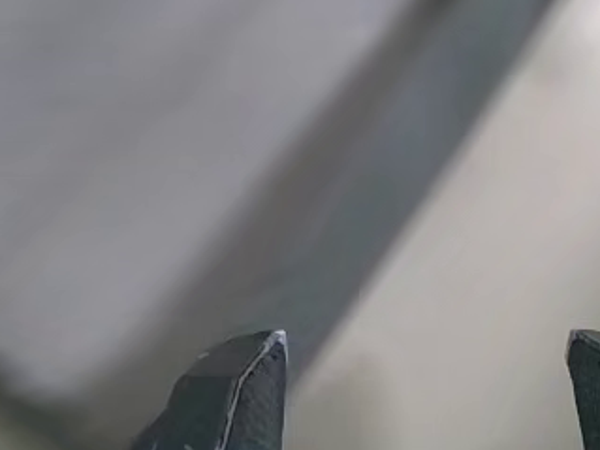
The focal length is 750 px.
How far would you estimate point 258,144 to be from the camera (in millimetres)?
170

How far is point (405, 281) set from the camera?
153 mm

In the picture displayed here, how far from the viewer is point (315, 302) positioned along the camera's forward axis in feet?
0.470

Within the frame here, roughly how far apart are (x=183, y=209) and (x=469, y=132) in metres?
0.068

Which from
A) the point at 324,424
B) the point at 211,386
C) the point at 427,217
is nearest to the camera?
the point at 211,386

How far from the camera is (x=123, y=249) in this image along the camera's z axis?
0.153 m

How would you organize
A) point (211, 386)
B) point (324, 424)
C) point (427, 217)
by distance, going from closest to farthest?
point (211, 386), point (324, 424), point (427, 217)

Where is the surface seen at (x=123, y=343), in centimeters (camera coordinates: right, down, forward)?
(-3.3, 2.3, 14.2)

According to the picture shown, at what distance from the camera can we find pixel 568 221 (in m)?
0.164

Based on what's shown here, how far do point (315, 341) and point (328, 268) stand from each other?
0.015 m

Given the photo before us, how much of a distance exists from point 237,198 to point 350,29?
0.058 metres

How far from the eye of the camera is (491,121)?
17.8cm

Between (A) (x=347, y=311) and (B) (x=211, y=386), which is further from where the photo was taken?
(A) (x=347, y=311)

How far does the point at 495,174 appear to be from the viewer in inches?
6.69

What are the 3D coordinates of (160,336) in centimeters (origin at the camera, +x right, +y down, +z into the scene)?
(-2.6, 2.1, 14.3)

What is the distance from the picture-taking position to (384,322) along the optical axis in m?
0.147

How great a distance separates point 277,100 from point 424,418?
0.269 ft

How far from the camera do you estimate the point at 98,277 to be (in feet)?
0.488

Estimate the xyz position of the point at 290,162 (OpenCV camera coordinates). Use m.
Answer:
(-0.002, -0.013, 0.167)

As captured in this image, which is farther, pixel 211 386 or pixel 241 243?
pixel 241 243
